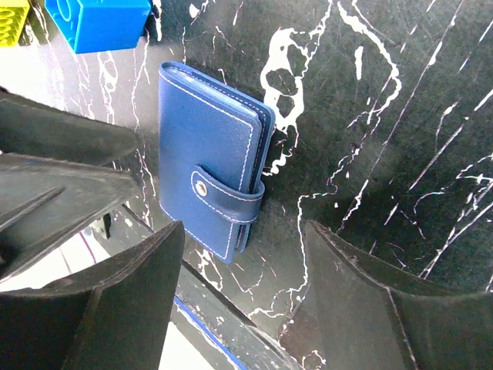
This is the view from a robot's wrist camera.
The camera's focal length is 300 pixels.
If the hand sits mid-frame, which side of it, left or right, has more room to spare because of the blue toy block seen at (91, 25)?
Right

In a list sorted by increasing x-coordinate, would an object exactly at the image centre come after or before the blue toy block seen at (91, 25)?
After

